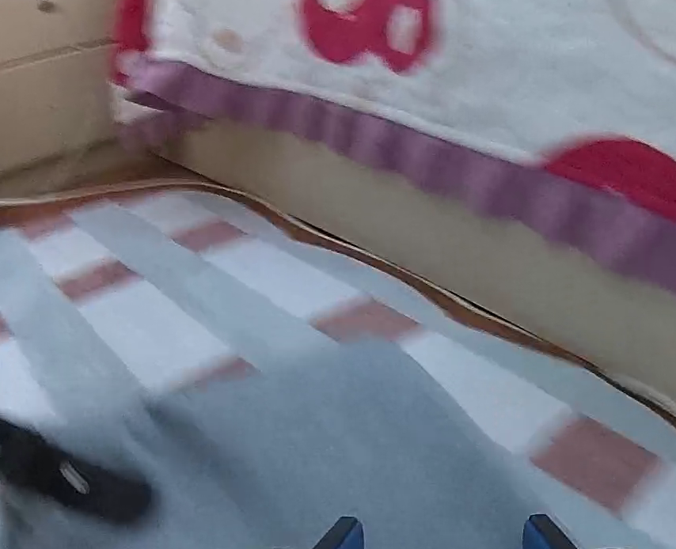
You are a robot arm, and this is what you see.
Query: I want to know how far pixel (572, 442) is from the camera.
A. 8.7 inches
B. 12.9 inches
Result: B.
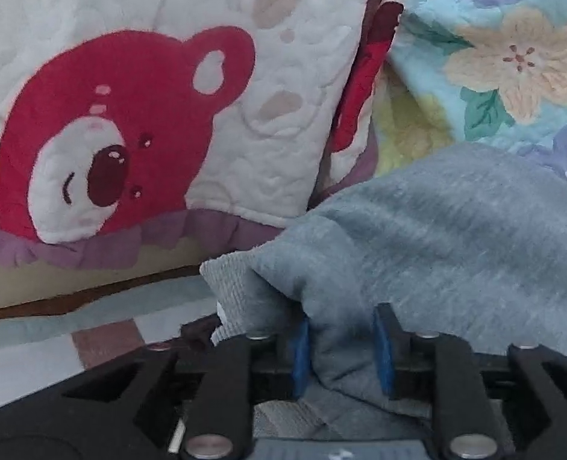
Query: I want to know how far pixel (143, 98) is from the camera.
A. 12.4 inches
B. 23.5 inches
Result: A.
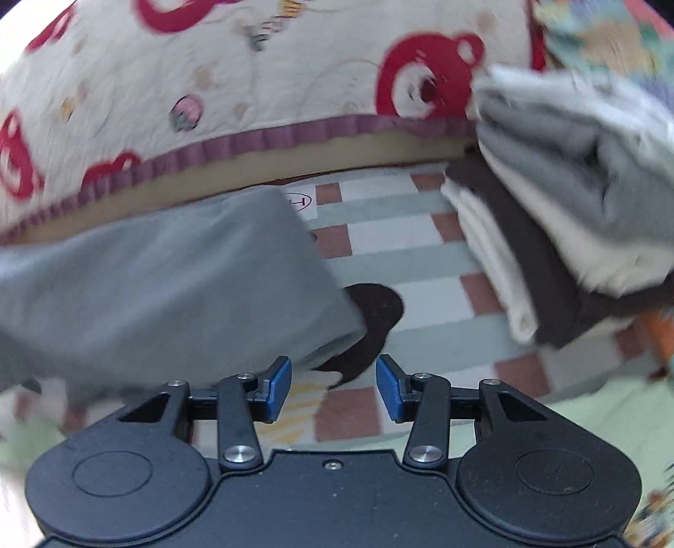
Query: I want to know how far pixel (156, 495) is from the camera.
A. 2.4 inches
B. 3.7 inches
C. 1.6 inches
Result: C.
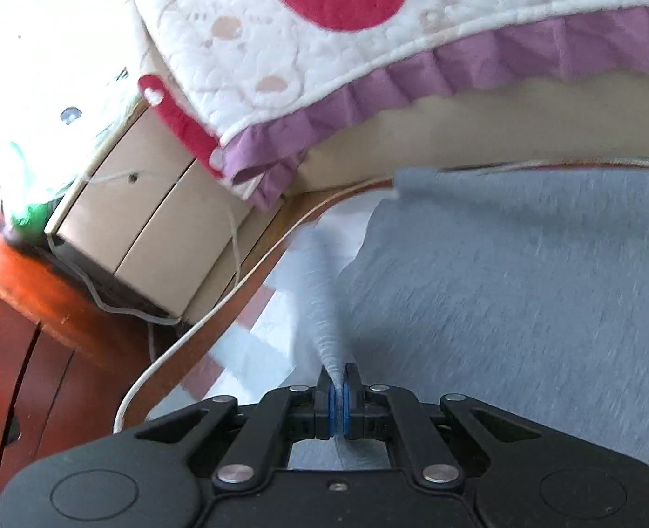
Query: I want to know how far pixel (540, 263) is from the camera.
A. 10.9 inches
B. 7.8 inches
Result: B.
